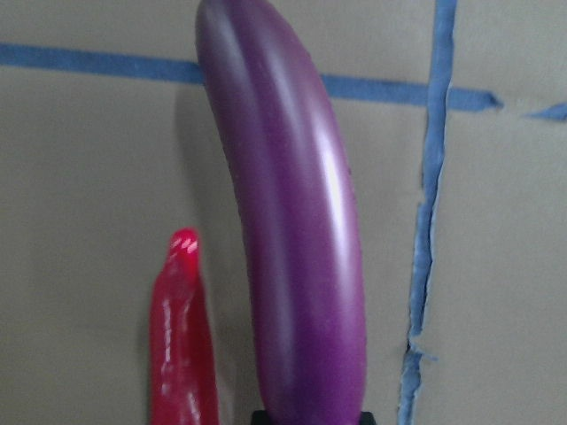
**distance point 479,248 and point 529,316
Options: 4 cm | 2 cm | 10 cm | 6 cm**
4 cm

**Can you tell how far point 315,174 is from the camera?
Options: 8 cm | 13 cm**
13 cm

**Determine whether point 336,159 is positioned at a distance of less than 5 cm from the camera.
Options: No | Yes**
No

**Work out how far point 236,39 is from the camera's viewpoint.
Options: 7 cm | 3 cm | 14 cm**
14 cm

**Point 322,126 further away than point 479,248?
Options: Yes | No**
No

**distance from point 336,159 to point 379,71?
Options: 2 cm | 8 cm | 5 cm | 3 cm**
8 cm

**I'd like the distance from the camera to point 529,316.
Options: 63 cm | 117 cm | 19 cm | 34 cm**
19 cm

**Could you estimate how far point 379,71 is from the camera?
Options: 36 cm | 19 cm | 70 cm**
19 cm

